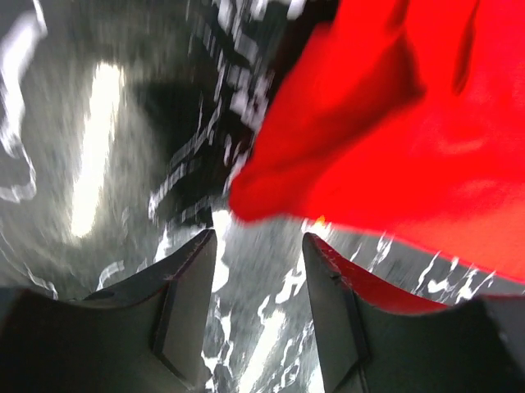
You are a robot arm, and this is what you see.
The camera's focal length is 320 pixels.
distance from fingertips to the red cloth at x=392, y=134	3.0 inches
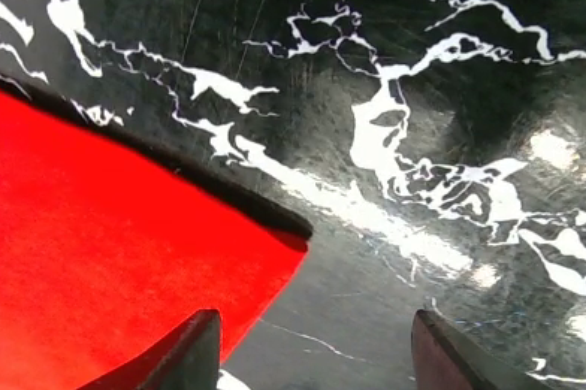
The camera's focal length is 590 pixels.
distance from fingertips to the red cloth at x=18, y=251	4.7 inches
